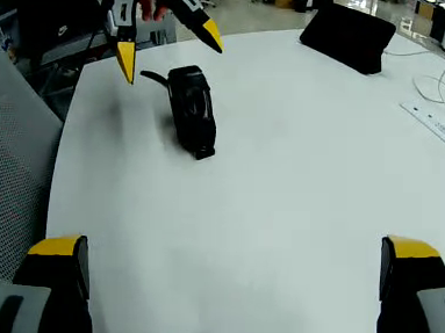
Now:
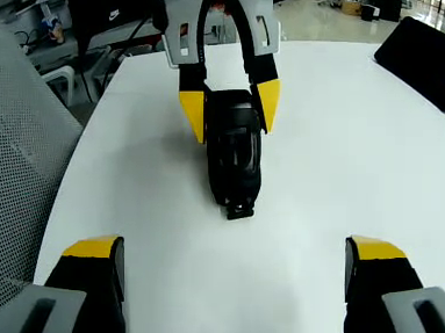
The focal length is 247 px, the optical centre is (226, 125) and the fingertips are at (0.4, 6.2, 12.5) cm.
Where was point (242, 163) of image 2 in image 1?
[200, 112]
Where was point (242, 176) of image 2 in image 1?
[202, 123]
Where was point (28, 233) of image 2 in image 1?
[23, 228]
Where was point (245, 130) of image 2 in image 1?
[199, 88]
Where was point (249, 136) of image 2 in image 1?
[202, 92]
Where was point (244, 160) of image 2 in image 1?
[201, 110]
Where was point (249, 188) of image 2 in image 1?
[210, 135]
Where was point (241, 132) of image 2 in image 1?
[196, 89]
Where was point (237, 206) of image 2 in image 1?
[202, 147]
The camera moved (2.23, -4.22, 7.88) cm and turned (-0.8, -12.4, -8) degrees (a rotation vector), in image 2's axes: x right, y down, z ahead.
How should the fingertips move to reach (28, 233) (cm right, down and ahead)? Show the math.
Match in image 1: (23, 228)
Lens distortion: too large to triangulate
Depth ≈ 18.7 cm
Right of the camera ≈ -21.9 cm
Down from the camera ≈ 12.0 cm
Offset = (right, down, depth) - fingertips = (-21.9, 12.0, 18.7) - (0.4, 6.2, 12.5) = (-22.3, 5.8, 6.2) cm
Between the fingers? no
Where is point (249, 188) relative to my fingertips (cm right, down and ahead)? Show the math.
Match in image 1: (210, 135)
Lens distortion: small
Without the rotation = (210, 135) rotated by (0.8, 12.4, 8) degrees = (263, 133)
Parallax in y = 133 - 188 = -55 px
Pixels from centre = 133 - 125 = 8 px
Depth = (focal length × move down - pixels from centre × move ahead) / parallax = (247 × (-4.22) - 8 × 7.88) / (-55) = (-1042.34 - 63.04) / (-55) = -1105.38 / (-55) = 20.1 cm
Right of the camera = (x - centre x) × depth / focal length = (249 - 226) × 20.1 / 247 = 1.9 cm
Down from the camera = (y - centre y) × depth / focal length = (188 - 125) × 20.1 / 247 = 5.1 cm
Offset = (right, down, depth) - fingertips = (1.9, 5.1, 20.1) - (0.4, 6.2, 12.5) = (1.5, -1.1, 7.6) cm
Between the fingers? no
